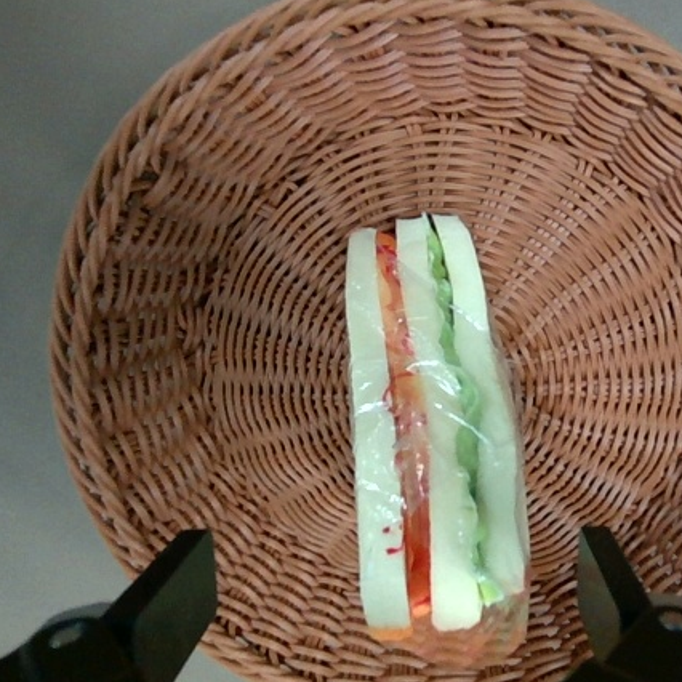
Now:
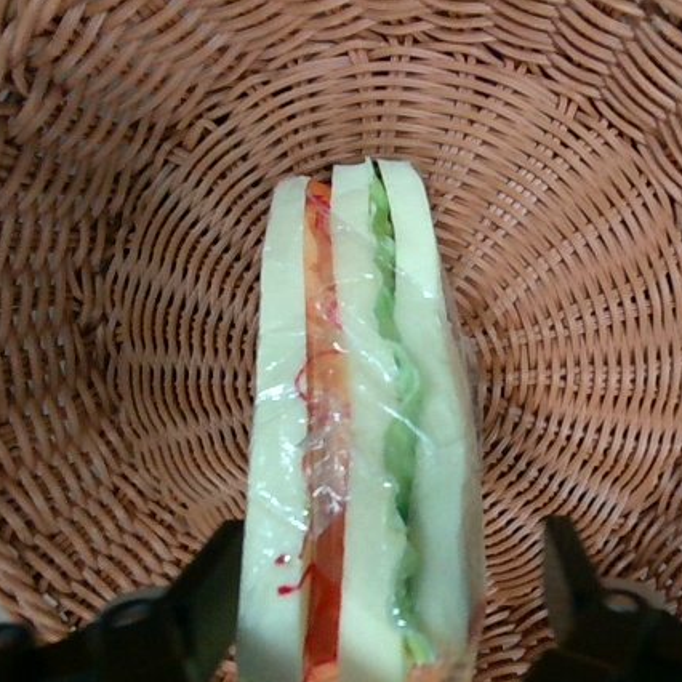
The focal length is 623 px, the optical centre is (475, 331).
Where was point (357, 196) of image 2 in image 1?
[418, 246]
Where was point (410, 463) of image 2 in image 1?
[475, 459]
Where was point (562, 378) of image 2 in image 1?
[583, 389]
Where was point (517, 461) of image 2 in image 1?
[547, 458]
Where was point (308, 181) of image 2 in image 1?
[375, 233]
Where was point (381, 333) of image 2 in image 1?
[446, 359]
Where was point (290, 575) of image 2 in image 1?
[394, 540]
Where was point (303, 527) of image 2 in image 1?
[400, 506]
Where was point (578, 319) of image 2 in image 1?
[596, 340]
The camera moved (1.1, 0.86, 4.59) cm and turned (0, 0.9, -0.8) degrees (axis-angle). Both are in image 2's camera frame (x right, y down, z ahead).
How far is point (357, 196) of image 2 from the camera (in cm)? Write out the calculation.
In image 1: (418, 246)
Lens distortion: small
With the camera's turn undone = (418, 246) rotated by (0, -0.9, 0.8) degrees = (409, 245)
Parallax in x = 409 − 357 = 52 px
Pixels from centre = 409 − 475 = -66 px
Depth = (focal length × move right − pixels from centre × move ahead) ÷ parallax = (623 × 1.1 − (-66) × 4.59) ÷ 52 = (685.3 − (-302.94)) ÷ 52 = 988.24 ÷ 52 = 19.0 cm
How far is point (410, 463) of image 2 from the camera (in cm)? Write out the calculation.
In image 1: (475, 459)
Lens distortion: small
With the camera's turn undone = (475, 459) rotated by (0, -0.9, 0.8) degrees = (463, 459)
Parallax in x = 463 − 410 = 53 px
Pixels from centre = 463 − 475 = -12 px
Depth = (focal length × move right − pixels from centre × move ahead) ÷ parallax = (623 × 1.1 − (-12) × 4.59) ÷ 53 = (685.3 − (-55.08)) ÷ 53 = 740.38 ÷ 53 = 14.0 cm
